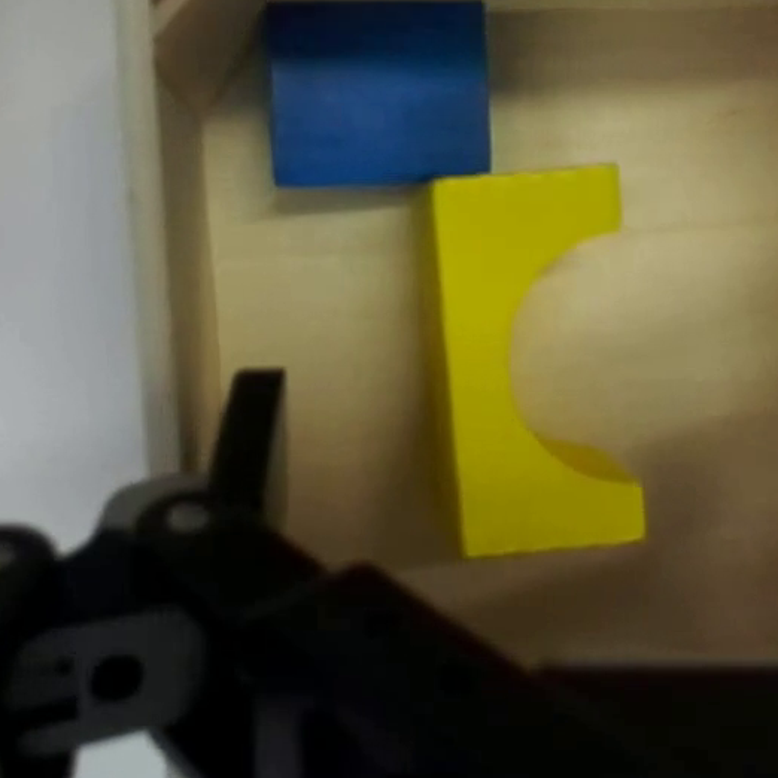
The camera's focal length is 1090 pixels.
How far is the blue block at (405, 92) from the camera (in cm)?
17.7
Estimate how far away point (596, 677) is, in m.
0.095
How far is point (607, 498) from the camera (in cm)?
17.6
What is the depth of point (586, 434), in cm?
20.8
